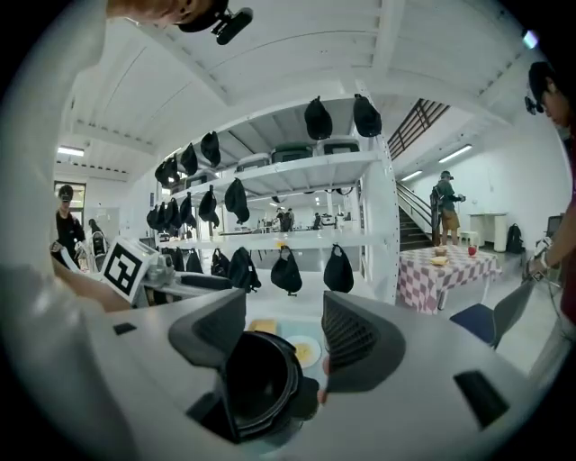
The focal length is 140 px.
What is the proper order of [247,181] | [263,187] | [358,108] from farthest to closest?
[263,187]
[247,181]
[358,108]

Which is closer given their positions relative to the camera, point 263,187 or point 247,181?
point 247,181

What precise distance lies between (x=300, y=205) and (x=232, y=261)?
5438 mm

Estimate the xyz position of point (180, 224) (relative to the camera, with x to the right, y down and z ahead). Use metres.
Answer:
(-0.887, -0.012, 0.971)

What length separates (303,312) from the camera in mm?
633

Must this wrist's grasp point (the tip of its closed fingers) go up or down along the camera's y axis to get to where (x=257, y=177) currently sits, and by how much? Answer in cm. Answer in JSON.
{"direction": "up", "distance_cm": 34.5}

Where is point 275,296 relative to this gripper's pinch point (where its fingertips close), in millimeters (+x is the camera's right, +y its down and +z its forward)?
(-62, 410, 723)

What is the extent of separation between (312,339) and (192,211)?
3.463 feet

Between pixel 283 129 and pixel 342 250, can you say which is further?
pixel 283 129

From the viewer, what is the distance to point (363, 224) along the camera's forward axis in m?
1.13

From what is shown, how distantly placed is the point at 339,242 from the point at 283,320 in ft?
1.54

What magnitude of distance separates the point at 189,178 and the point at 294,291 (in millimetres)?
1333

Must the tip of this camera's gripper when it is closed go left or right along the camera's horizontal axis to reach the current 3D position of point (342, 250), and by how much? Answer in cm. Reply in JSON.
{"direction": "right", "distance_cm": 27.6}

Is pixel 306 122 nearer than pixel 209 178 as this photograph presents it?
Yes

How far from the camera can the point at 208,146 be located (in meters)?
0.77

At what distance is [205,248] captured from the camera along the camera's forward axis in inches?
34.31

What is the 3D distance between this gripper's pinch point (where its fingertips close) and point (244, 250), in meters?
0.71

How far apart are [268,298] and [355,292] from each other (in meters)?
0.60

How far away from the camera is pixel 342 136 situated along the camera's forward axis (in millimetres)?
773

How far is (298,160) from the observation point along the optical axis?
2.236ft

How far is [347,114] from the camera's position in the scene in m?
0.75

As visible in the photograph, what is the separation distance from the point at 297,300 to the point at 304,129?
125.5 centimetres

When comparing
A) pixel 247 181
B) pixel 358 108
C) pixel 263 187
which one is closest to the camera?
pixel 358 108

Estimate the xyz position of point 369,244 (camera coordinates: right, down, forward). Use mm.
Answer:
(406, 90, 600)

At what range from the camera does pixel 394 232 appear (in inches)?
22.28

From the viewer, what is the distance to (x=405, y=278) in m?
0.86

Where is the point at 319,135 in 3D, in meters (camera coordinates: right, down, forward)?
(0.179, -0.496, 0.653)
